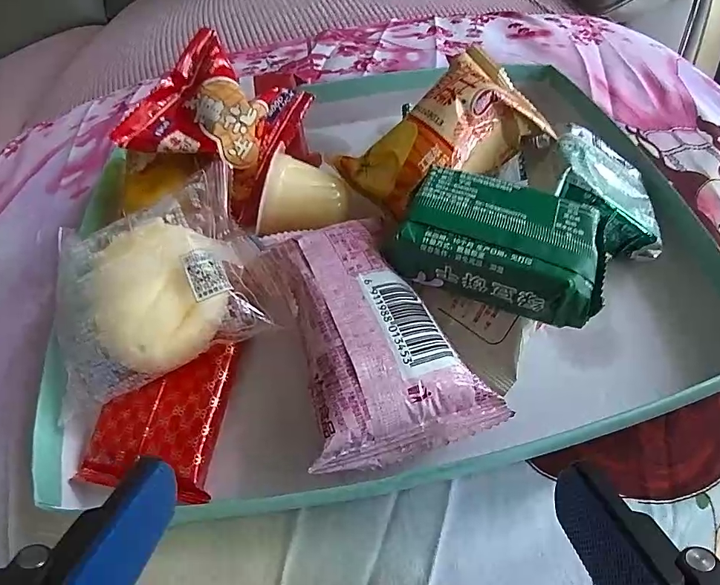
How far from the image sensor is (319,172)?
0.667 ft

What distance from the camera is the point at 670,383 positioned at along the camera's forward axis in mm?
155

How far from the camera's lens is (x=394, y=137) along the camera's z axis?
186 mm

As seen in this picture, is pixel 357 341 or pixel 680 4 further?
pixel 680 4

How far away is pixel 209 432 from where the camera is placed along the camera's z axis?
154 mm

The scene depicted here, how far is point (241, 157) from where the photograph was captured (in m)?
0.192

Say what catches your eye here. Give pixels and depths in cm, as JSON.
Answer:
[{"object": "shallow teal tray", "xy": [718, 279], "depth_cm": 16.1}, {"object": "red foil packet", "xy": [161, 427], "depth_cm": 15.3}]

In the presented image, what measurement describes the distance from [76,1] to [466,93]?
103.2cm

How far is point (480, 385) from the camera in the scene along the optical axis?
140mm

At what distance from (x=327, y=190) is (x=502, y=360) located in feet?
0.342

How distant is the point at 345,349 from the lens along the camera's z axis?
5.45 inches

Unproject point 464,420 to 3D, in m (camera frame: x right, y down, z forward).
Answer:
(0.032, 0.040, 0.136)

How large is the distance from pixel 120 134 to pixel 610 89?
0.344 metres

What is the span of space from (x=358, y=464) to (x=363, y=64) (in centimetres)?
31.0

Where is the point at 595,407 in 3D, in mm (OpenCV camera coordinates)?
(90, 42, 154)

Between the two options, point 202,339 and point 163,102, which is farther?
point 163,102

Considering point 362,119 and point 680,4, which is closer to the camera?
point 362,119

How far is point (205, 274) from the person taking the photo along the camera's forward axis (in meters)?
0.152
